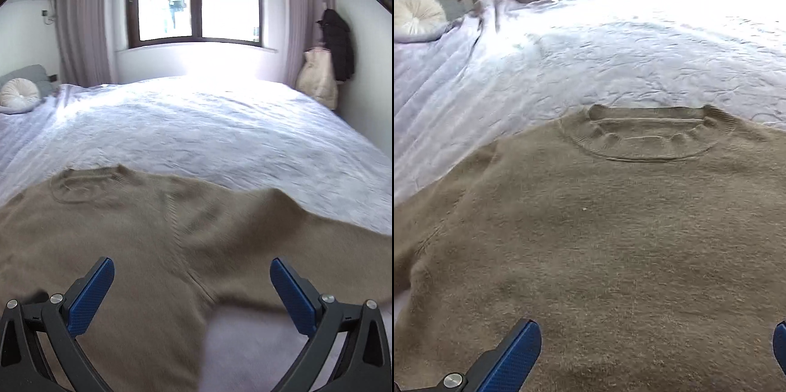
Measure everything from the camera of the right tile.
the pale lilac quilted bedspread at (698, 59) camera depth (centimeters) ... 34.7
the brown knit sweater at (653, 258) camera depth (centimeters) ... 16.5
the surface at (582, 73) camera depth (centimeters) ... 36.3
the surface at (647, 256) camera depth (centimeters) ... 16.7
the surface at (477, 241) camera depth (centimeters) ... 19.3
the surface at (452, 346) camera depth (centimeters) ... 15.4
